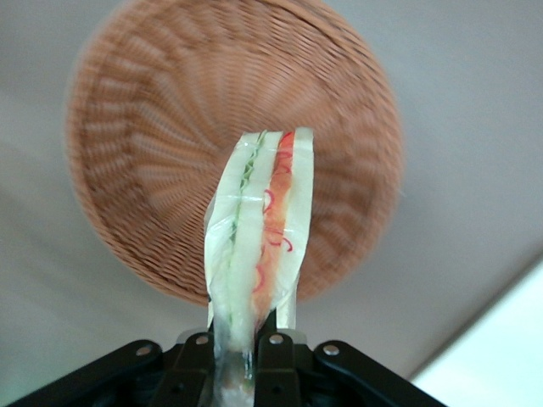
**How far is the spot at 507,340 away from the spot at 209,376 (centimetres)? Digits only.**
40.2

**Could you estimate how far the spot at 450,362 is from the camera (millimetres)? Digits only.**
385

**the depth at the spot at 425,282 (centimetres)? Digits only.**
35.9

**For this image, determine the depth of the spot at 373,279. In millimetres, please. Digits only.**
365

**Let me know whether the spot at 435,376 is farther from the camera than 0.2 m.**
yep

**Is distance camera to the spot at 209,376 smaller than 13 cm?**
yep

